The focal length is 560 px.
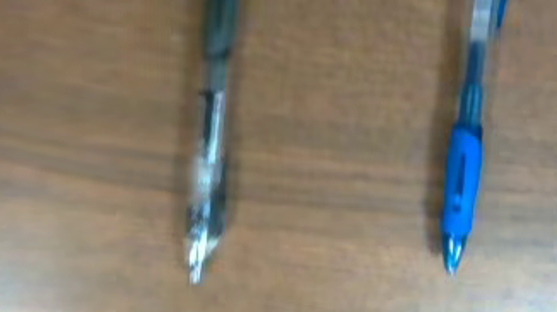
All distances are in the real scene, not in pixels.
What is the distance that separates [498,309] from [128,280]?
149 mm

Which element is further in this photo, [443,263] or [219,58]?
[443,263]

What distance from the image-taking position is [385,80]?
210 mm

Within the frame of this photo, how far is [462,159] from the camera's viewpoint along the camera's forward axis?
0.21 meters

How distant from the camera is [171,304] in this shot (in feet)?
0.73

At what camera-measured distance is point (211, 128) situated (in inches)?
8.04

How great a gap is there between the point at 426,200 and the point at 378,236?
0.02m

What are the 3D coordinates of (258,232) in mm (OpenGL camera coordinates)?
(-8, -30, -218)

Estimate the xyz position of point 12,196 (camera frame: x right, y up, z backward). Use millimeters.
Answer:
(-105, -16, -209)

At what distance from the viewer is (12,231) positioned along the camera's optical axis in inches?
8.34

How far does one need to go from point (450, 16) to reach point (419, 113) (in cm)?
3.6

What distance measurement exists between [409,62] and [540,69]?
4.8cm

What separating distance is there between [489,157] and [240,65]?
0.330 feet

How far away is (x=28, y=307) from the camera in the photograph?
0.716 ft

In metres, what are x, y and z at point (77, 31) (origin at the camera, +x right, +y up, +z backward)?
(-0.074, 0.046, -0.200)

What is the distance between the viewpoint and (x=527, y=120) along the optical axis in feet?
0.71

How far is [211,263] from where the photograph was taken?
219mm

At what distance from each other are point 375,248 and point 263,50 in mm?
88

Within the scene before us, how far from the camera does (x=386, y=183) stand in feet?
0.71
